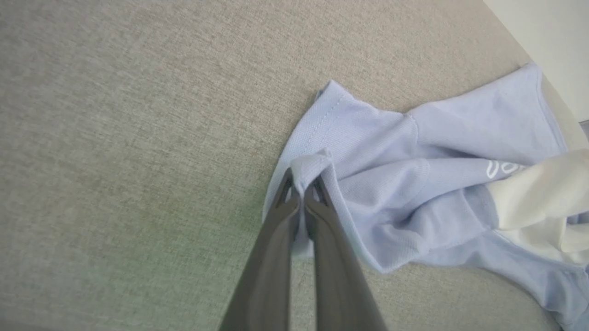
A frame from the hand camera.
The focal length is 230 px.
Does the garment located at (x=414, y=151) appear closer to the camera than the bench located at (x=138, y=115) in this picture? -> No.
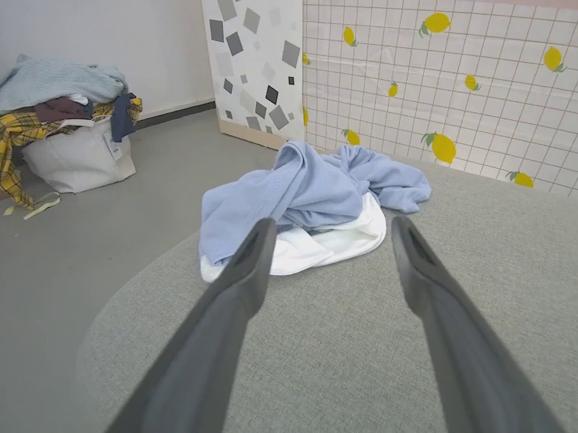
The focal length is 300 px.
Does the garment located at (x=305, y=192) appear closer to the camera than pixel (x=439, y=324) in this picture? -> No.
